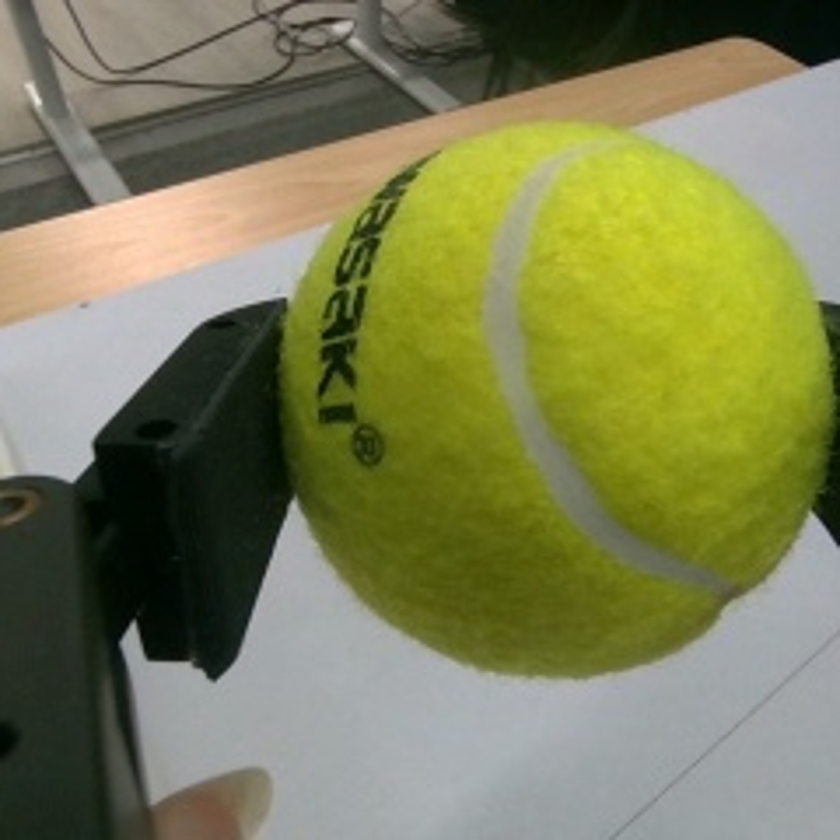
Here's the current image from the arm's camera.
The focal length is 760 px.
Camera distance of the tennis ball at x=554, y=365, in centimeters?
7.4 cm, roughly.
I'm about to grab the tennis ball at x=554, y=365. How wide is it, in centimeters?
That'd be about 6.5 cm.
